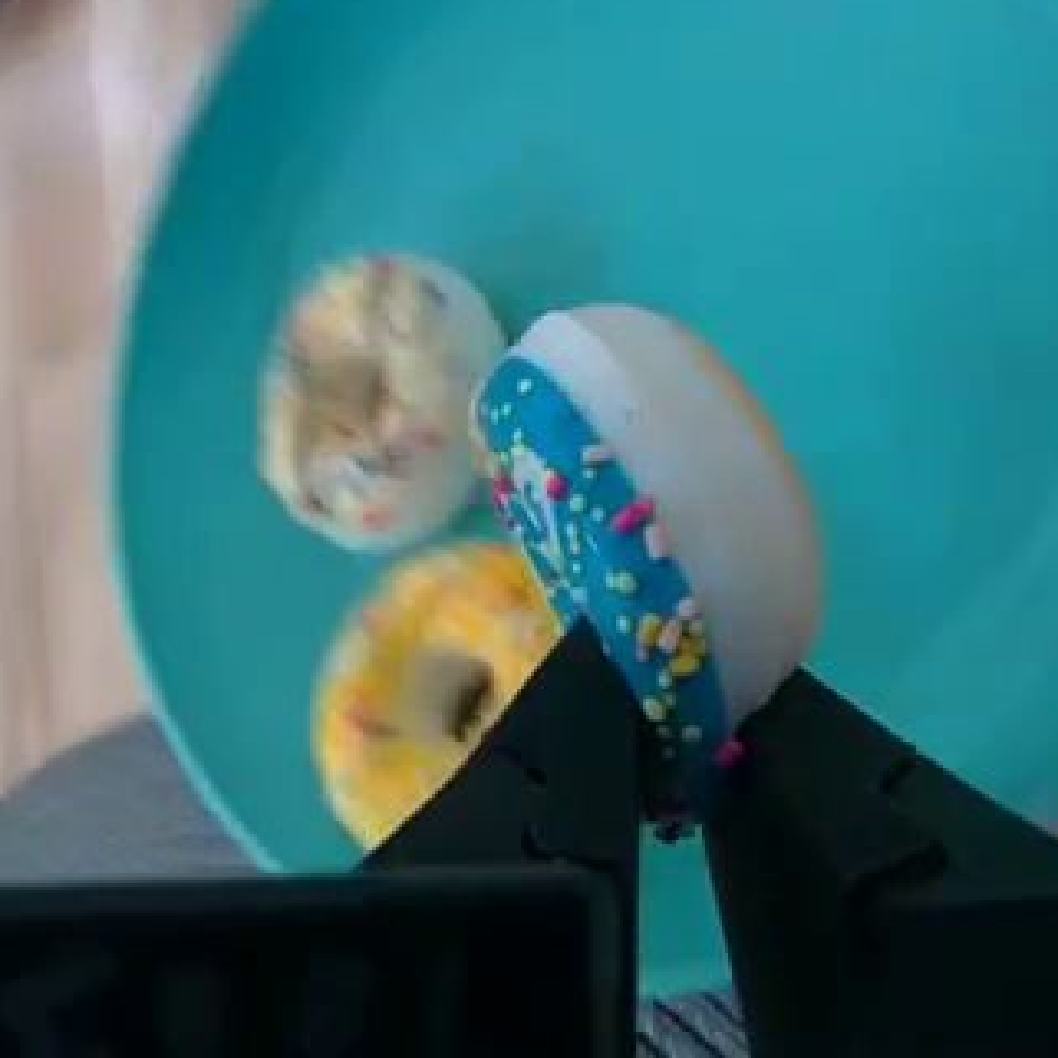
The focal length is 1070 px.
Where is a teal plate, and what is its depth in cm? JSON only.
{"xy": [937, 123], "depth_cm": 14.5}
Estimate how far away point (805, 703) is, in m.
0.084
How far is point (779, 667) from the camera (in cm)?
8.6
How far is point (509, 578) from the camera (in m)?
0.151
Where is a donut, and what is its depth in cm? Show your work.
Position in the image: (387, 344)
Endpoints: (345, 544), (402, 259)
Size in the image = sqrt((402 - 345)**2 + (544 - 259)**2) = 291 px
True size ~ 4.7 cm
Depth = focal length * true size / size in the image = 1070 * 4.7 / 291 = 17.3 cm
